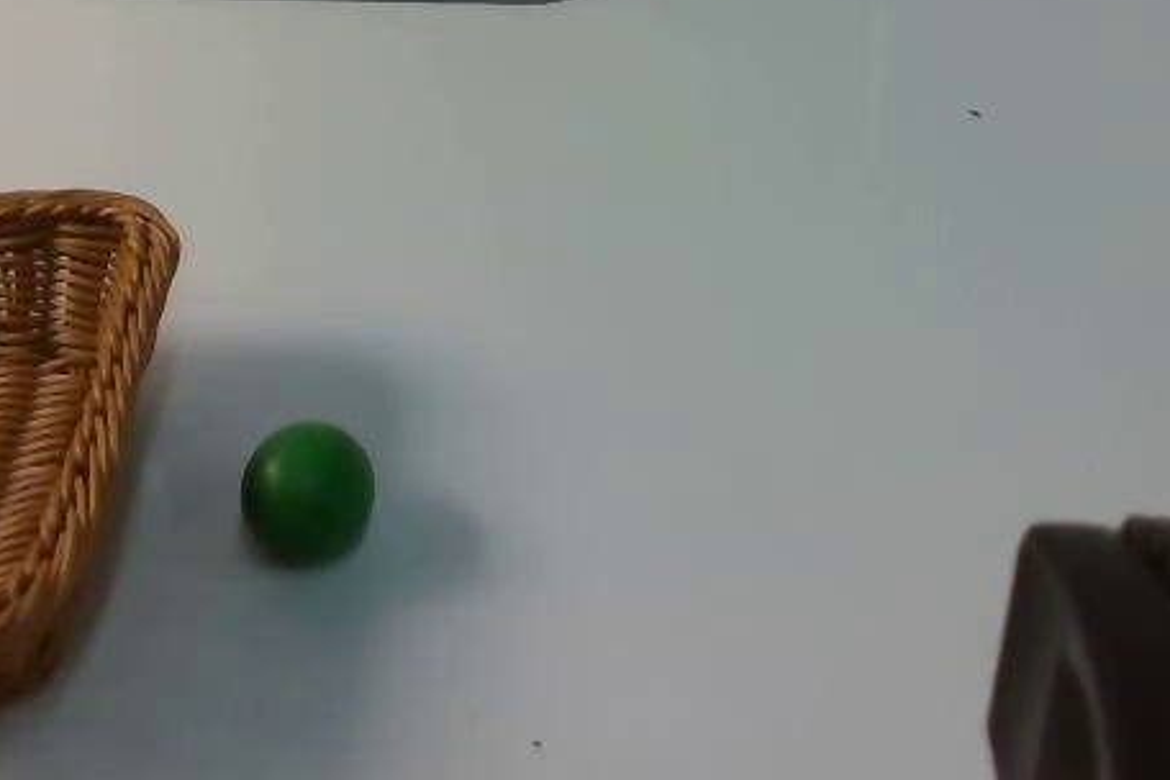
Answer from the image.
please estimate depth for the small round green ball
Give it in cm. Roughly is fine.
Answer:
Relative to the camera, the small round green ball sits at a depth of 50 centimetres.
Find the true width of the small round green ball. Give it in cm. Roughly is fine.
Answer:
The real-world width of the small round green ball is close to 4 centimetres.
